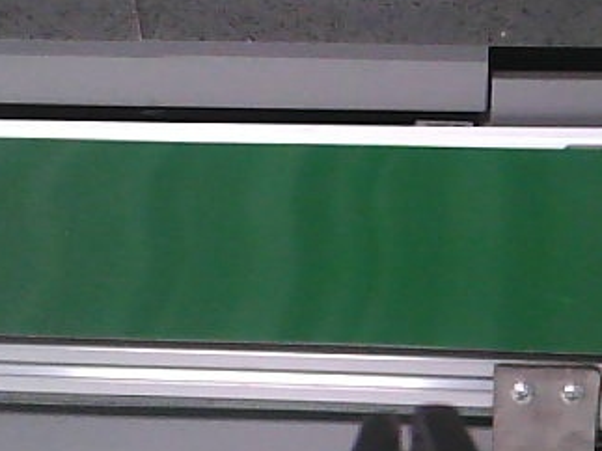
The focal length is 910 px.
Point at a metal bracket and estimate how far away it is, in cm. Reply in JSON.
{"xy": [547, 405], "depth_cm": 29.4}
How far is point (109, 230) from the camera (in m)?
0.363
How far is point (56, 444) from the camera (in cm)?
36.5
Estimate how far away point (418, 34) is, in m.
0.576
